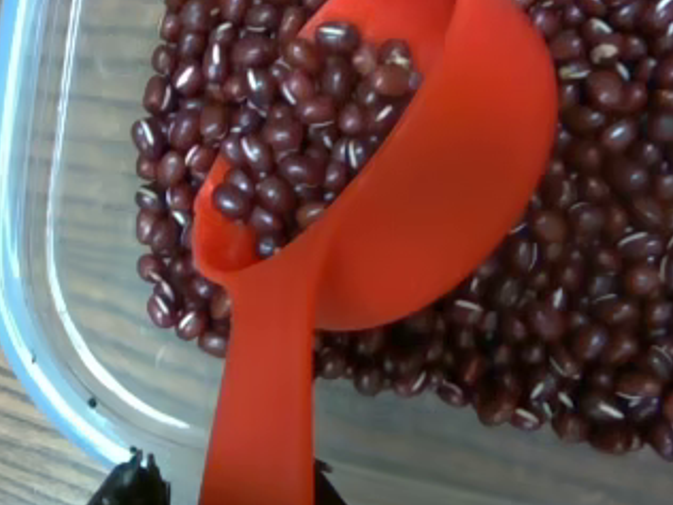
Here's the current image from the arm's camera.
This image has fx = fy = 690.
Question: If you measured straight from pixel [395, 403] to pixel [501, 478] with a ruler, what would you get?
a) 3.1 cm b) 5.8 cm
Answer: a

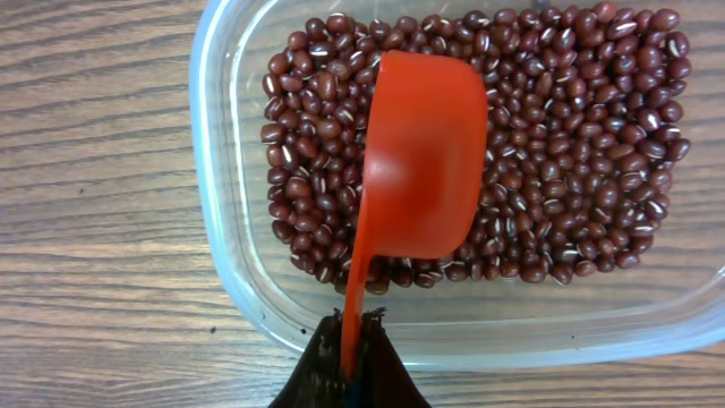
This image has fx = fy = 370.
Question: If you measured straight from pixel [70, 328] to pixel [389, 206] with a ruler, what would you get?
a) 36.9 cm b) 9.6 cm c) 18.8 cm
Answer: c

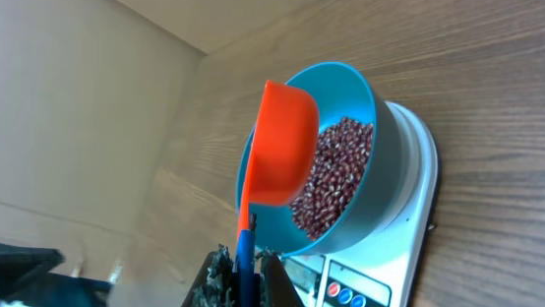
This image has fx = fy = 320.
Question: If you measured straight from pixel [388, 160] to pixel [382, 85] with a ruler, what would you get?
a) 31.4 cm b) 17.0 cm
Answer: b

